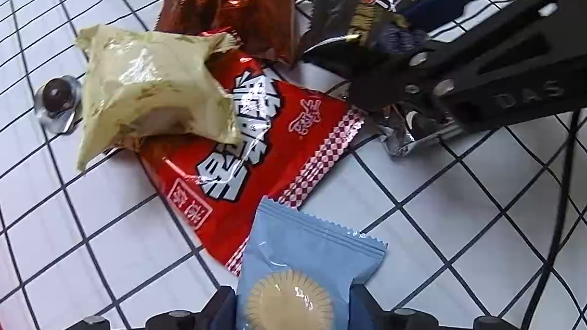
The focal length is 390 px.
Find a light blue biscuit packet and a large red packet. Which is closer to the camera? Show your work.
Light blue biscuit packet: pixel (302, 262), depth ≈ 15.2 cm
Large red packet: pixel (297, 131), depth ≈ 17.8 cm
Comparison: 15.2 < 17.8
Closer to the camera: light blue biscuit packet
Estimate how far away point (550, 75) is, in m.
0.08
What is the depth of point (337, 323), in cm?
14.2
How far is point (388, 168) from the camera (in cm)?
19.6
